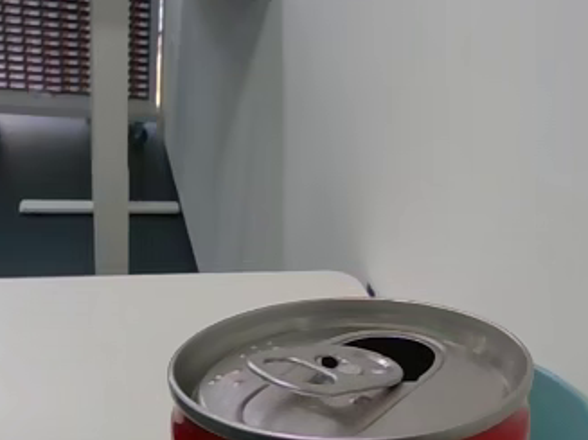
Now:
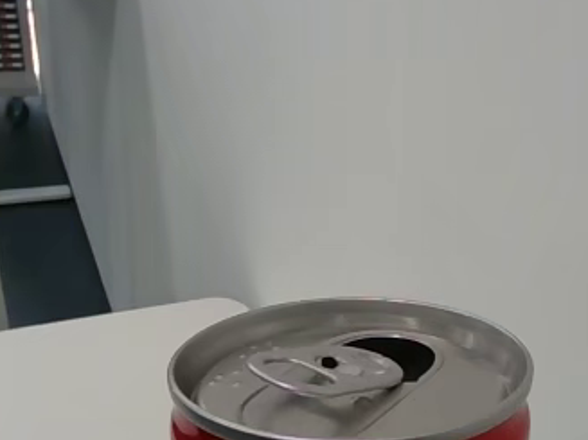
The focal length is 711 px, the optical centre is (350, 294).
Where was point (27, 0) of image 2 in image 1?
[159, 39]
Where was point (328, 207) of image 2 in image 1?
[437, 193]
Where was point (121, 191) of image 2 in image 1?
[236, 202]
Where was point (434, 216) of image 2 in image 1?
[522, 190]
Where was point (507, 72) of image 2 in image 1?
[583, 85]
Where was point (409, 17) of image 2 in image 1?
[516, 48]
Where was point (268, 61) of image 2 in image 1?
[399, 84]
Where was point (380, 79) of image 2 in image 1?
[490, 94]
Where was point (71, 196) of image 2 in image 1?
[178, 211]
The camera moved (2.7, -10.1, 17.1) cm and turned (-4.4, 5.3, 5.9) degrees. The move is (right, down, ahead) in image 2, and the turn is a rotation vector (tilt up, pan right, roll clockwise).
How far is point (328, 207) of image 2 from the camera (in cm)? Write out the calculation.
In image 1: (437, 193)
Lens distortion: small
Without the rotation = (437, 193) rotated by (4.4, -5.3, -5.9) degrees = (358, 132)
Shift in y = 132 − 207 = -75 px
Pixels from centre = 132 − 294 = -162 px
Depth = (focal length × move down − pixels from centre × move ahead) / shift = (711 × (-10.1) − (-162) × 17.1) / (-75) = (-7181.1 − (-2770.2)) / (-75) = -4410.9 / (-75) = 58.8 cm
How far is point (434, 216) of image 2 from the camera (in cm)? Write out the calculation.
In image 1: (522, 190)
Lens distortion: small
Without the rotation = (522, 190) rotated by (4.4, -5.3, -5.9) degrees = (442, 122)
Shift in y = 122 − 216 = -94 px
Pixels from centre = 122 − 294 = -172 px
Depth = (focal length × move down − pixels from centre × move ahead) / shift = (711 × (-10.1) − (-172) × 17.1) / (-94) = (-7181.1 − (-2941.2)) / (-94) = -4239.9 / (-94) = 45.1 cm
